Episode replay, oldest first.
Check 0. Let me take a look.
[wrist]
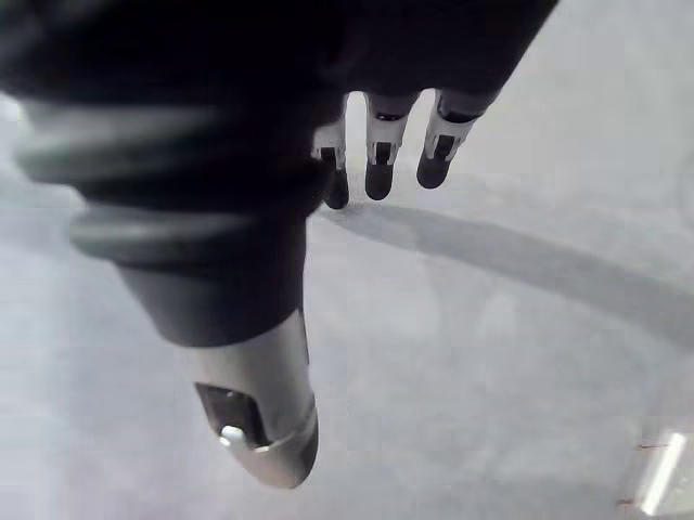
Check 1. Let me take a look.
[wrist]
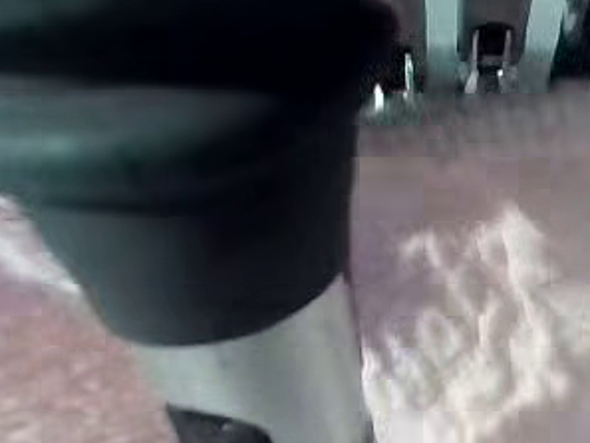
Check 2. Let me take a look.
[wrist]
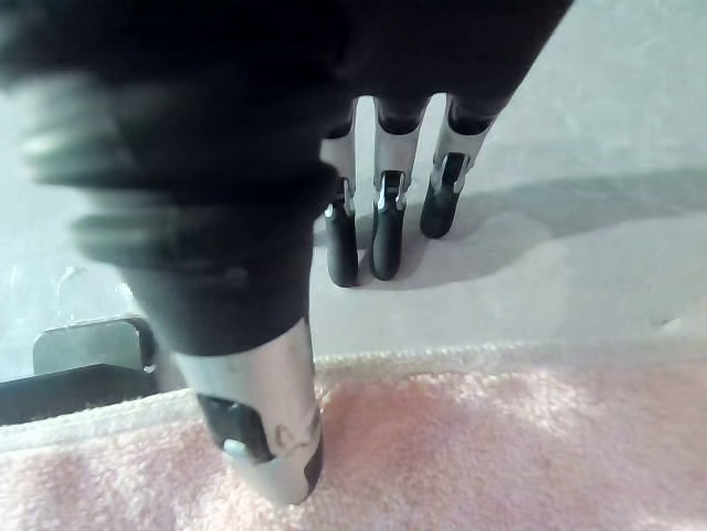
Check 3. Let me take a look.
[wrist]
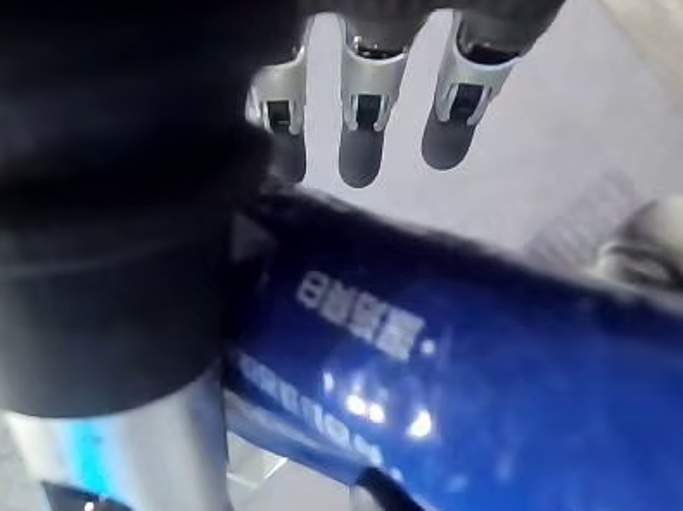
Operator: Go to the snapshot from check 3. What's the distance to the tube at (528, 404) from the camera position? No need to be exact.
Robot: It's roughly 6cm from the lens.
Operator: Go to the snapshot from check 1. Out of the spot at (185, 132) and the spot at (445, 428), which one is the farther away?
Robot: The spot at (445, 428) is further away.
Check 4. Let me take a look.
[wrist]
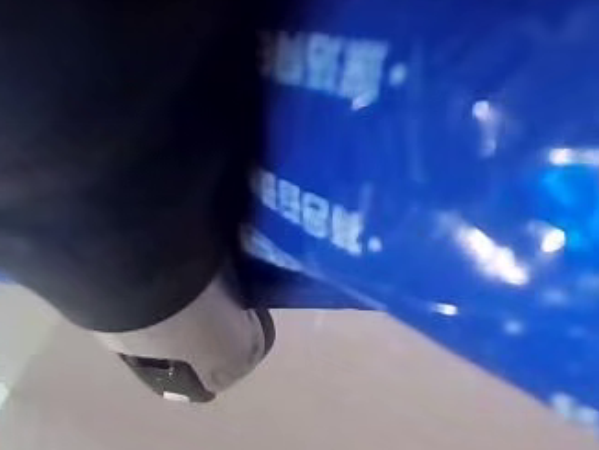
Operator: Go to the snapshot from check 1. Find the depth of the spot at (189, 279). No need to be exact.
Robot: Roughly 6cm.
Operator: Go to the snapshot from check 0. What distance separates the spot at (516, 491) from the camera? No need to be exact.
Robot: Roughly 25cm.
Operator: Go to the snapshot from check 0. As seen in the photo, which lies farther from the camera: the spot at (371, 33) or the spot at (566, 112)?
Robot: Probably the spot at (566, 112).
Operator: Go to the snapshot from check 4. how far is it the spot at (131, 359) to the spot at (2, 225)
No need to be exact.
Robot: About 4cm apart.
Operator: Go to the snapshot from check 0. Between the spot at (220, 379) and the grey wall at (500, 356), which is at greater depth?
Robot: the grey wall at (500, 356)
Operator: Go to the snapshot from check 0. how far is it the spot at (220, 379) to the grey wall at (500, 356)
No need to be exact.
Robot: I'd say 21cm.
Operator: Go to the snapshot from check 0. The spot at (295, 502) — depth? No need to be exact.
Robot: 19cm from the camera.
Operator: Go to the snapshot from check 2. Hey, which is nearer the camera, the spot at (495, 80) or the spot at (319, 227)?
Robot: Closer: the spot at (495, 80)
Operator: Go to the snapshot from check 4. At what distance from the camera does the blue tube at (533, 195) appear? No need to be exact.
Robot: It's about 5cm away.
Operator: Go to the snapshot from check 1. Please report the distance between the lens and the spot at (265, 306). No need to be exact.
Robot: Its depth is about 7cm.
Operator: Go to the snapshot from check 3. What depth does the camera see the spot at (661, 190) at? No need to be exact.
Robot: Around 65cm.
